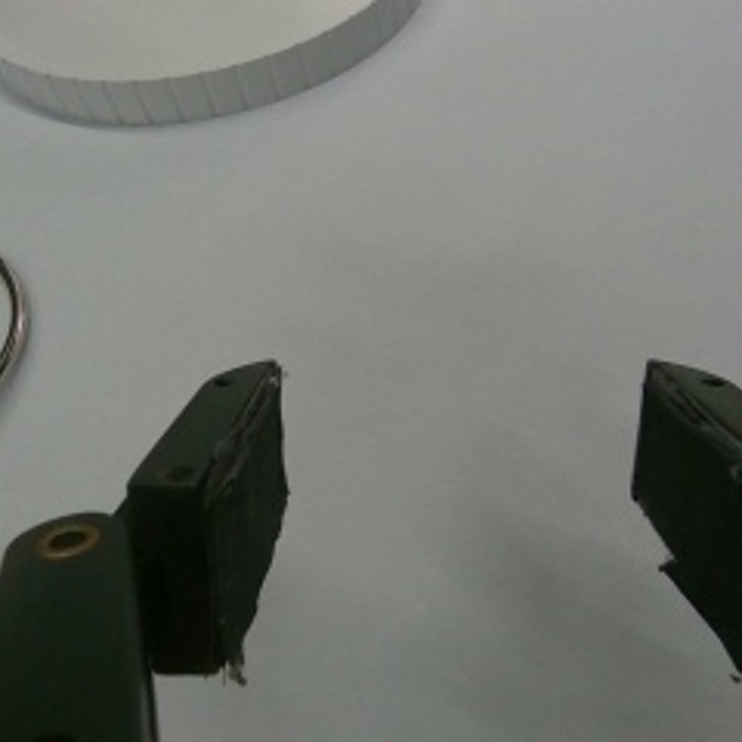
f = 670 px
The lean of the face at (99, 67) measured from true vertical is 89 degrees.
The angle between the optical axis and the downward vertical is 32 degrees.
